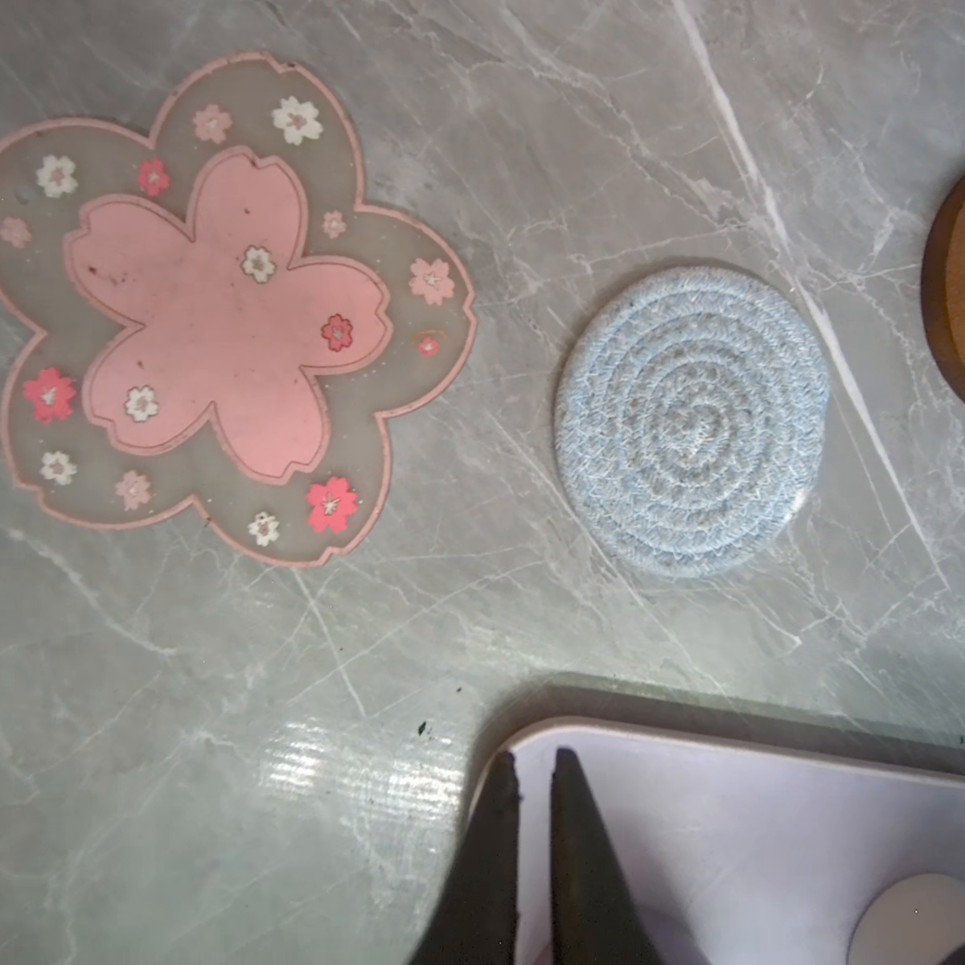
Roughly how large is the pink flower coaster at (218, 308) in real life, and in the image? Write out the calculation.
True span ≈ 14.2 cm
Opposite edges: (24, 348), (469, 280)
Apparent span = √((469 − 24)² + (348 − 280)²) = 450 px
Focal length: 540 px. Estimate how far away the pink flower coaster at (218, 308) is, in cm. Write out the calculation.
Depth = focal length × true span ÷ apparent span = 540 × 14.2 ÷ 450 = 17.0 cm
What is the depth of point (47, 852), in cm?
18.2
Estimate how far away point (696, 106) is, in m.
0.199
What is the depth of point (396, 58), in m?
0.183
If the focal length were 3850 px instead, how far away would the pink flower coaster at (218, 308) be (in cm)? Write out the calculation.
Depth = focal length × true span ÷ apparent span = 3850 × 14.2 ÷ 450 = 121.5 cm
